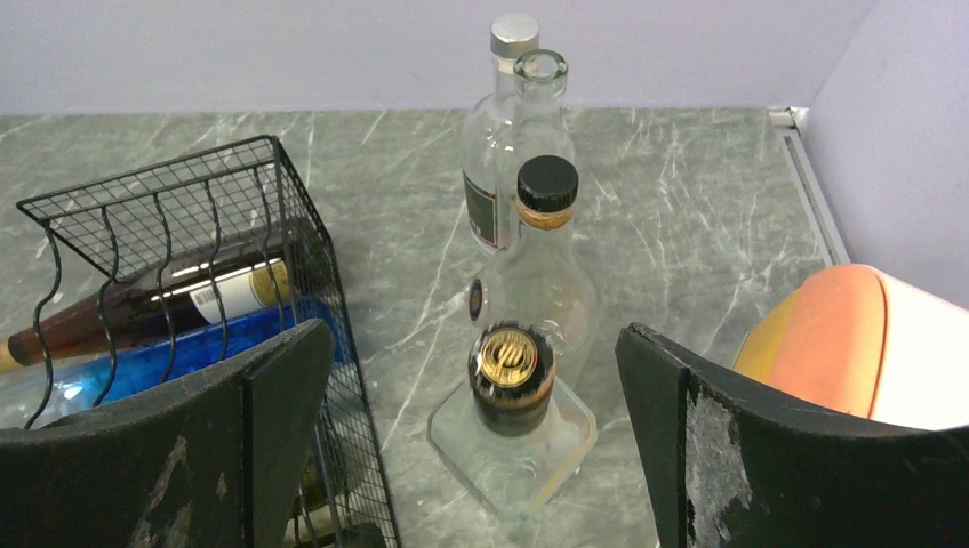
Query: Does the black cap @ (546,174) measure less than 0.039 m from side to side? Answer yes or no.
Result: yes
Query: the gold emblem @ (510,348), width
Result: 0.018 m
